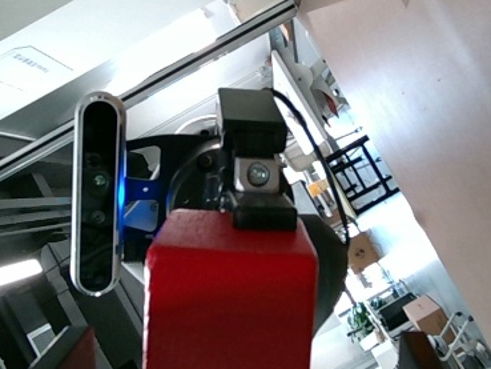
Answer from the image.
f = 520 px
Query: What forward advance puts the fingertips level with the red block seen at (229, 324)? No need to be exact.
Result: 0.03 metres ahead.
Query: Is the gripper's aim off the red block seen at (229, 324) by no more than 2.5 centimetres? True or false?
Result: true
